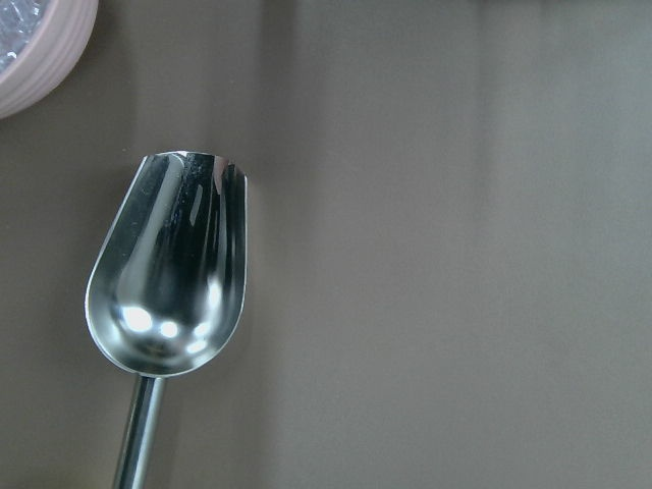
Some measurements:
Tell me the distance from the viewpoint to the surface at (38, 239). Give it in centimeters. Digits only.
33.1

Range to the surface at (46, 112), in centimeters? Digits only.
32.7

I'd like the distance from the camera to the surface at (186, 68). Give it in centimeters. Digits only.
32.5

